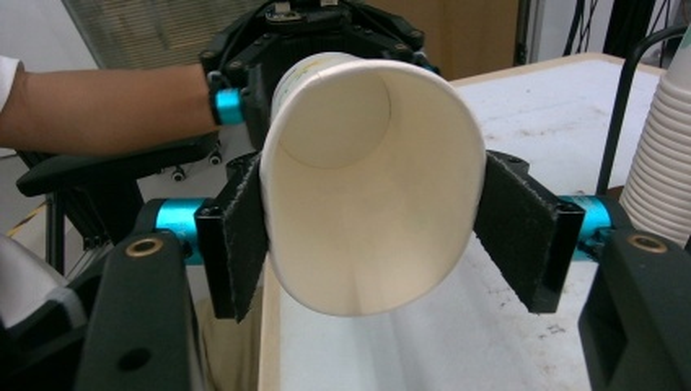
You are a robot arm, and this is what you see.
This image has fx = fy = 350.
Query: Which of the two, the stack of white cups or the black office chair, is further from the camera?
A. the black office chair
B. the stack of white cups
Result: A
